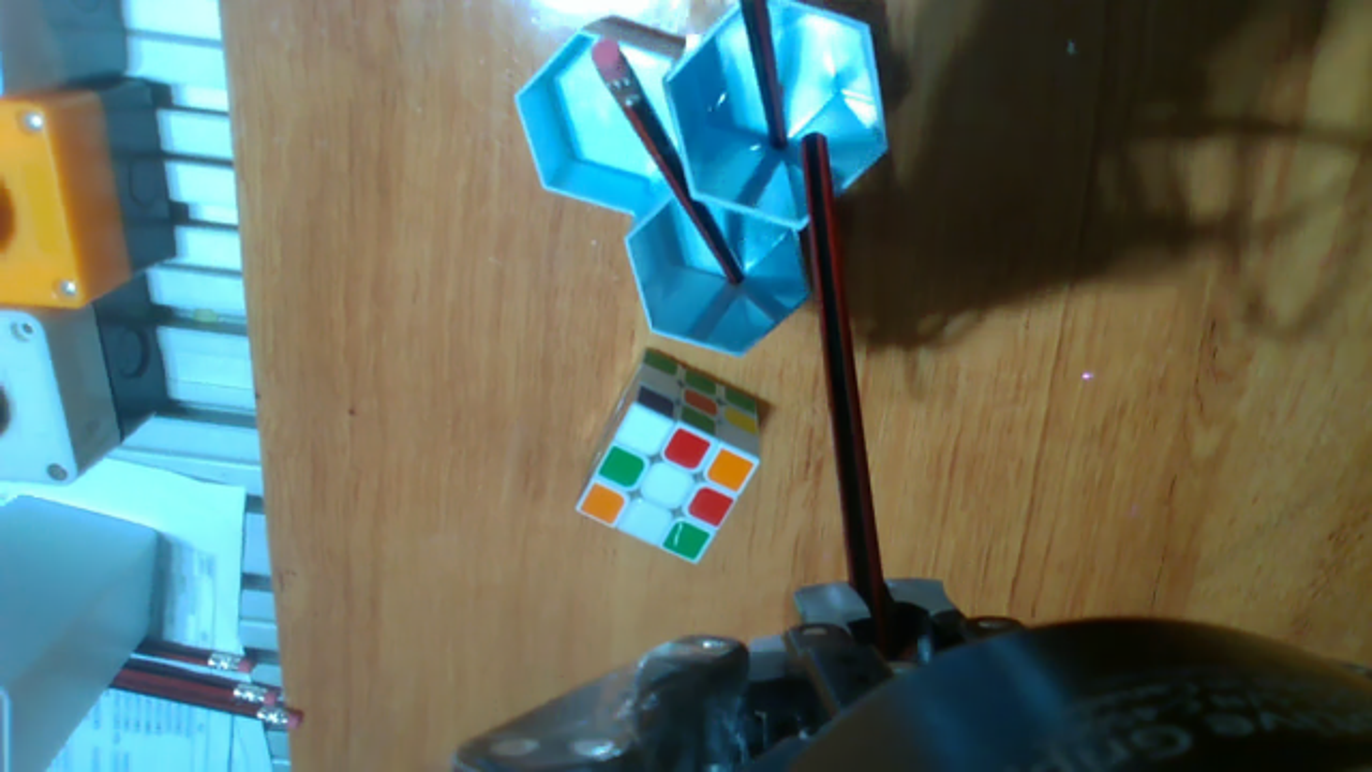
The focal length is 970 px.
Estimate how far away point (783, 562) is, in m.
0.459
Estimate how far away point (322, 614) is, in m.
0.479
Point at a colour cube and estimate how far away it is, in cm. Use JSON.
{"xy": [678, 459], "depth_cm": 37.5}
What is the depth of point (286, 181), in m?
0.391
